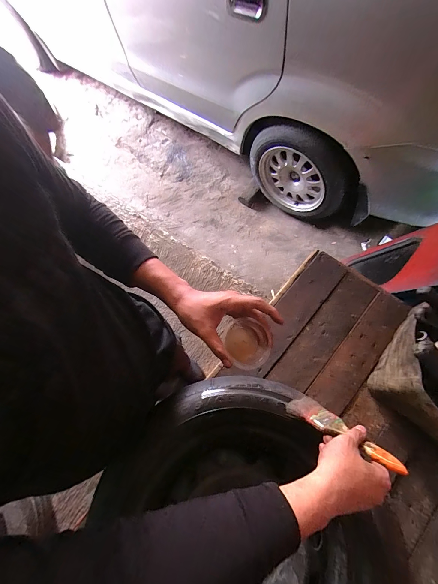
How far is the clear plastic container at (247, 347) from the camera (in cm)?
41.2
